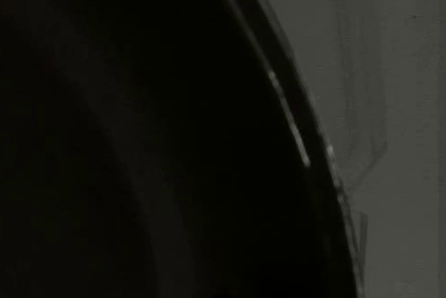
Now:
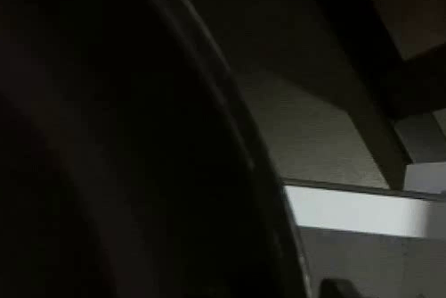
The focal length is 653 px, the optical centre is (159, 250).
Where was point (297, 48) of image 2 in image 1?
out of view
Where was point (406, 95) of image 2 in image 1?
out of view
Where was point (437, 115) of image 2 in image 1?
out of view
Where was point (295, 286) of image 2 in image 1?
moved
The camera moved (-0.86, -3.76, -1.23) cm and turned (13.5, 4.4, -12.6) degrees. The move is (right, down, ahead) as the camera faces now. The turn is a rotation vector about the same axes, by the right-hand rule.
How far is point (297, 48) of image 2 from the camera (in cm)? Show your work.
In image 1: out of view, so can't triangulate
Depth ≈ 111.8 cm
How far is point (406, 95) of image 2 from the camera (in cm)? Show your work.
In image 1: out of view, so can't triangulate
Depth ≈ 101.6 cm
